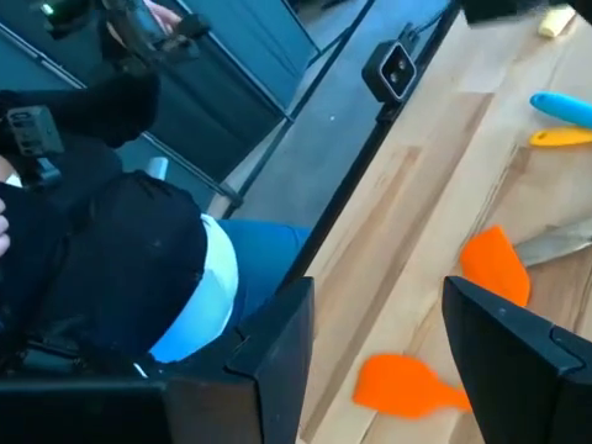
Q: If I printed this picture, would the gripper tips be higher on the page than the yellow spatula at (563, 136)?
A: no
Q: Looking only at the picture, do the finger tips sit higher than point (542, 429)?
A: yes
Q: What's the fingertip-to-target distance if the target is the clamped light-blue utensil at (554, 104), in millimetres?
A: ~275mm
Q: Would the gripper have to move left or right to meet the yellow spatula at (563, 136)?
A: right
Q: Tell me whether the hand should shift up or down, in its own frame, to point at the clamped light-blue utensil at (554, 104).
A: up
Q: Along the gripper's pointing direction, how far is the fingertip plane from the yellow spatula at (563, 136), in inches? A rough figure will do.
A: ~8in
